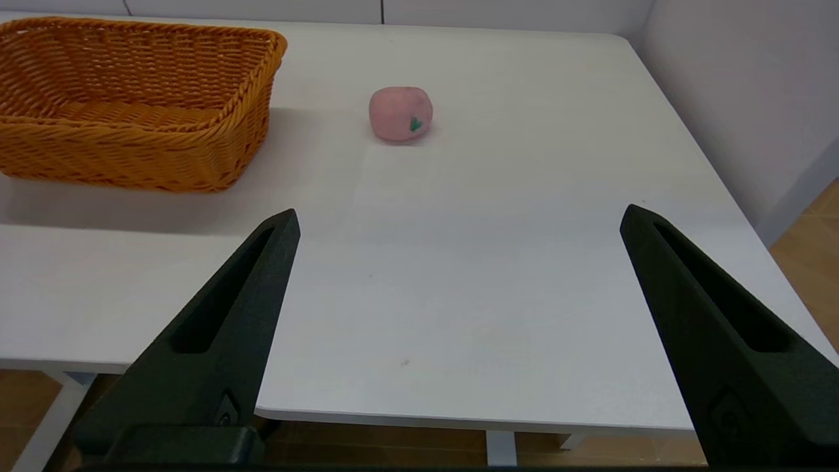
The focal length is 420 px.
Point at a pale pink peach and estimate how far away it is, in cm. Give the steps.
Position in the image: (400, 103)
Endpoints: (370, 114), (432, 114)
Size in pixels = 432 - 370 = 62 px
True size ≈ 6.1 cm
Depth = focal length · true size / size in pixels = 420 · 6.1 / 62 = 41.3 cm
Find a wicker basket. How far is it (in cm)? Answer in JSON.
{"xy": [135, 97], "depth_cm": 45.4}
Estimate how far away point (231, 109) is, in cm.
32.6
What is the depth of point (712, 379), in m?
0.083
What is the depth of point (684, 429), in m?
0.240
